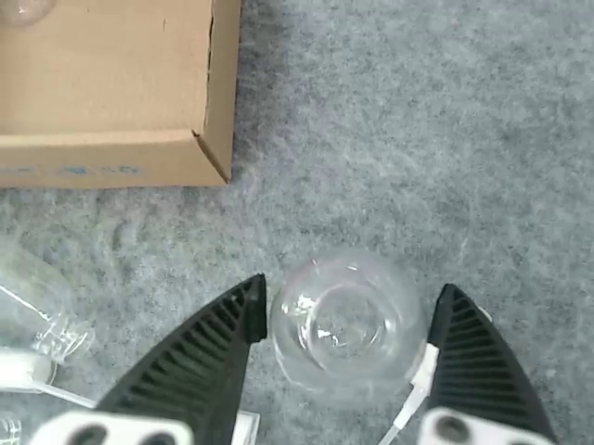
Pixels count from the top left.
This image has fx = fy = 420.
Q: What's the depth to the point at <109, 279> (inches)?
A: 8.0 in
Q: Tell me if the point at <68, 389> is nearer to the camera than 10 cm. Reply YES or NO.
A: NO
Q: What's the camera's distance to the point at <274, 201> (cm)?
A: 20.9 cm
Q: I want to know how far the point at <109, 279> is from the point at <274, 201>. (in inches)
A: 3.5 in
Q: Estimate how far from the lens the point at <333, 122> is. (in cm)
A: 22.0 cm
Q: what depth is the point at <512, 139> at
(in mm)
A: 210 mm
